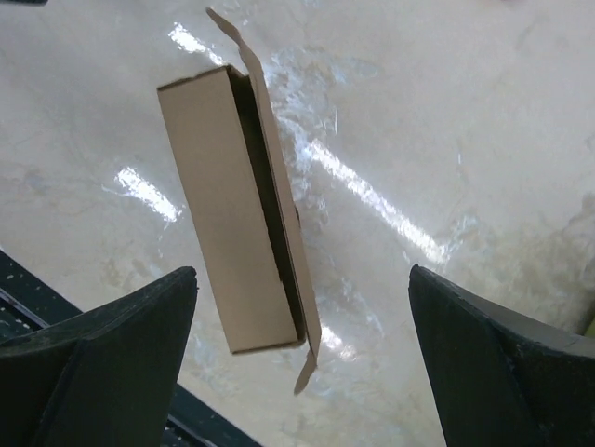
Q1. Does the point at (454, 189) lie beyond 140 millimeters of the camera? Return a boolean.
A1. True

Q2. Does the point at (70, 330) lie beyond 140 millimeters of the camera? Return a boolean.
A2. False

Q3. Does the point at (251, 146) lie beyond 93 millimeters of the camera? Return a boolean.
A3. True

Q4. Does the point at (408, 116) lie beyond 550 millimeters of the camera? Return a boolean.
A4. False

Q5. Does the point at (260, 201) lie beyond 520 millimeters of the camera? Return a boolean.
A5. False

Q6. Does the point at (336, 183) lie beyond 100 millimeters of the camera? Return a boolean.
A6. True

